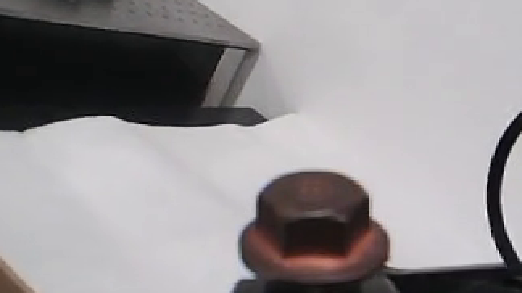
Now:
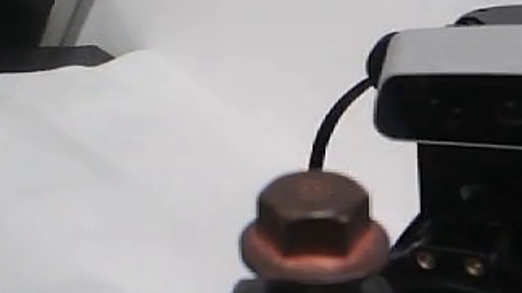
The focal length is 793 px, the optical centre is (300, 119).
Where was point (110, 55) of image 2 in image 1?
[264, 117]
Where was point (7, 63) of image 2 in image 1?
[169, 118]
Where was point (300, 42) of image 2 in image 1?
[451, 111]
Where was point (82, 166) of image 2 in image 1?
[229, 215]
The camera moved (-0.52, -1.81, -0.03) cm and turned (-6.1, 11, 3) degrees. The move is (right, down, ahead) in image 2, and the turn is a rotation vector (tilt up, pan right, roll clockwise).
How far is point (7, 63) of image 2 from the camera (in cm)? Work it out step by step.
In image 1: (169, 118)
Lens distortion: small
Without the rotation = (169, 118) rotated by (6.1, -11, -3) degrees = (2, 42)
Parallax in y = 42 - 63 = -21 px
Pixels from centre = 42 - 119 = -77 px
Depth = (focal length · move down - pixels from centre · move ahead) / parallax = (793 · (-1.81) - (-77) · (-0.03)) / (-21) = (-1435.33 - 2.31) / (-21) = -1437.64 / (-21) = 68.5 cm
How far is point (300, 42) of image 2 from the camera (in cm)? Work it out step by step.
In image 1: (451, 111)
Lens distortion: small
Without the rotation = (451, 111) rotated by (6.1, -11, -3) degrees = (295, 23)
Parallax in y = 23 - 42 = -19 px
Pixels from centre = 23 - 119 = -96 px
Depth = (focal length · move down - pixels from centre · move ahead) / parallax = (793 · (-1.81) - (-96) · (-0.03)) / (-19) = (-1435.33 - 2.88) / (-19) = -1438.21 / (-19) = 75.7 cm
